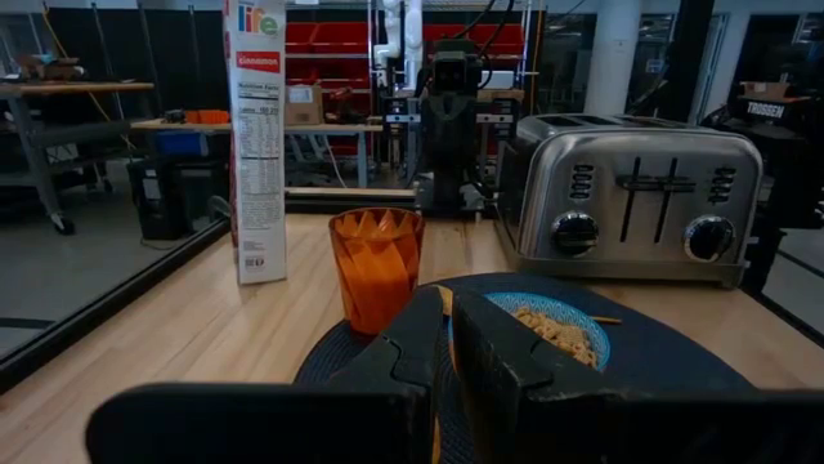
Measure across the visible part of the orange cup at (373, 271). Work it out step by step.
True size ≈ 7.5 cm
Opposite edges: (337, 271), (417, 271)
Size in pixels = 417 − 337 = 80 px
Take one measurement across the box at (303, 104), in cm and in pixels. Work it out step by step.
True size ≈ 25.9 cm
Opposite edges: (303, 86), (304, 124)
Size in pixels = √((304 − 303)² + (124 − 86)²) = 38 px
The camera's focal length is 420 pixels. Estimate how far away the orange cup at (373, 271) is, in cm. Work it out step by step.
Depth = focal length × true size ÷ size in pixels = 420 × 7.5 ÷ 80 = 39.4 cm
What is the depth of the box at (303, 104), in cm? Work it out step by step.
Depth = focal length × true size ÷ size in pixels = 420 × 25.9 ÷ 38 = 286.3 cm
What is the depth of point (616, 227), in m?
0.497
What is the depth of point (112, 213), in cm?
354.8
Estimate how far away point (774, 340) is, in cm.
41.5
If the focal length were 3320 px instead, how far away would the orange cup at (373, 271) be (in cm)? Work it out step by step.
Depth = focal length × true size ÷ size in pixels = 3320 × 7.5 ÷ 80 = 311.2 cm
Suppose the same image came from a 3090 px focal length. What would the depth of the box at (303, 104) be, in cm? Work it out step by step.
Depth = focal length × true size ÷ size in pixels = 3090 × 25.9 ÷ 38 = 2106.1 cm
